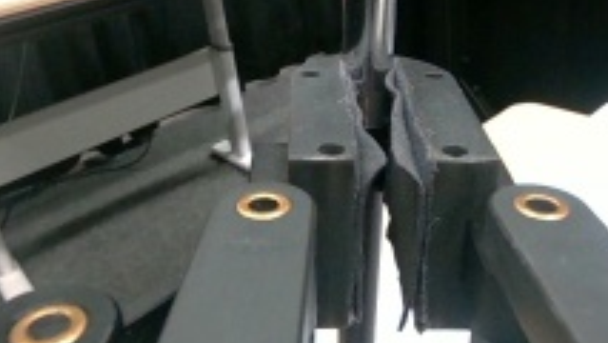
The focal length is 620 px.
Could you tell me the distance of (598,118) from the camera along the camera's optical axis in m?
0.597

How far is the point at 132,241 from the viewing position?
5.648 feet

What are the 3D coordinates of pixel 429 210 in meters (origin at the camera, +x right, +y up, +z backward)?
(0.017, -0.005, -0.083)

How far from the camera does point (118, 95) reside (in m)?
1.756

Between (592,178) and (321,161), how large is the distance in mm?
491

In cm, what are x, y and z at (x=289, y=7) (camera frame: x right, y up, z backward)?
(-5.6, 67.5, -251.6)

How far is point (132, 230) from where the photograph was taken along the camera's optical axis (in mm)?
1769

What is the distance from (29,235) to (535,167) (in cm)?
161.4

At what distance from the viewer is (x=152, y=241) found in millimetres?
1710

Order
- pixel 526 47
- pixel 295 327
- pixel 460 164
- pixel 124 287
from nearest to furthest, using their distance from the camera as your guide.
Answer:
pixel 295 327, pixel 460 164, pixel 526 47, pixel 124 287

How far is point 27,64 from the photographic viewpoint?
1708mm

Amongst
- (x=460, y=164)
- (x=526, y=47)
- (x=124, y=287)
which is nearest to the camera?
(x=460, y=164)

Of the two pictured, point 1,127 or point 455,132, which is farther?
point 1,127

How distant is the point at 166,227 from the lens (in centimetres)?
175.8

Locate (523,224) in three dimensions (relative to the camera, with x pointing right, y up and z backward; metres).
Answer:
(0.026, -0.006, -0.073)

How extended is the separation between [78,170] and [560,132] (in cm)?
183.2

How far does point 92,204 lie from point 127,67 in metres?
0.432

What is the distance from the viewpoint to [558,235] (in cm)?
7.0

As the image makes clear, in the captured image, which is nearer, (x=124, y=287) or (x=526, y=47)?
(x=526, y=47)

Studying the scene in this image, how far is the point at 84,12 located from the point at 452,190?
40.38 inches

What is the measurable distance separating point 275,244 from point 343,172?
18 mm

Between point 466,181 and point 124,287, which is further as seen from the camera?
point 124,287

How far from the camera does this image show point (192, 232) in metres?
1.723
